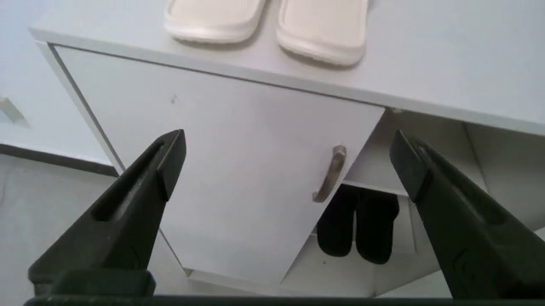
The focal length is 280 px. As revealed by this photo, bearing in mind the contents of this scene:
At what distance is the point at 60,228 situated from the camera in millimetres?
853

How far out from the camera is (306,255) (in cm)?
74.2

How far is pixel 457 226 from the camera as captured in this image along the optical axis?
0.086m

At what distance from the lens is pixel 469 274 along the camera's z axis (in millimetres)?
80

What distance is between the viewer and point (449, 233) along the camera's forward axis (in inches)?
3.54

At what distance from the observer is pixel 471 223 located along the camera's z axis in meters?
0.080

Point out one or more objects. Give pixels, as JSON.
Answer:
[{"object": "door handle", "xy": [333, 172]}]

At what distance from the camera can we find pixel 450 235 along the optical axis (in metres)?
0.089

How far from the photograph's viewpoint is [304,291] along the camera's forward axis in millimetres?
691
